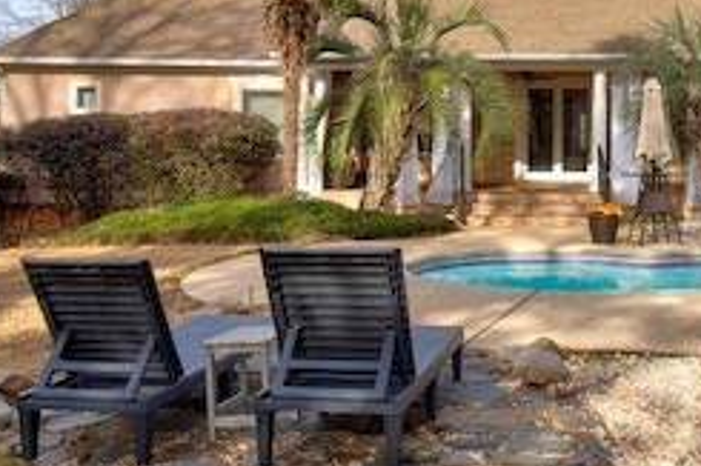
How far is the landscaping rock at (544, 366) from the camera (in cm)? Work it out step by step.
Endpoints: (511, 367), (569, 367)
Physical size: about 37.2 cm
Size in the image = 569 - 511 = 58 px
Focal length: about 860 px
Distance from the camera = focal length * physical size / size in the image = 860 * 37.2 / 58 = 551.6 cm
